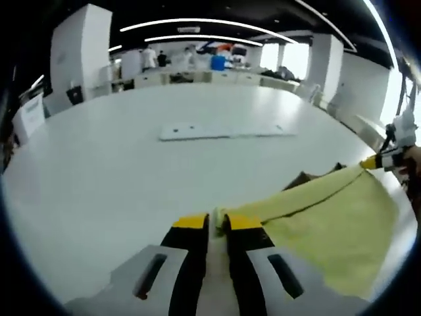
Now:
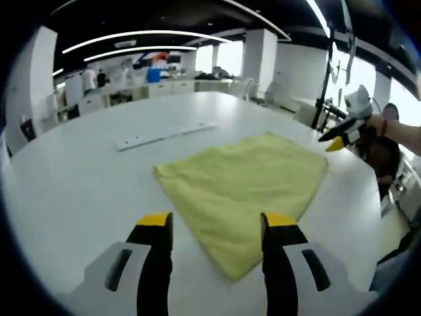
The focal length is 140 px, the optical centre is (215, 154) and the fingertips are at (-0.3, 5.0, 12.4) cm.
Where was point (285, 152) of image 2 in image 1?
[372, 197]
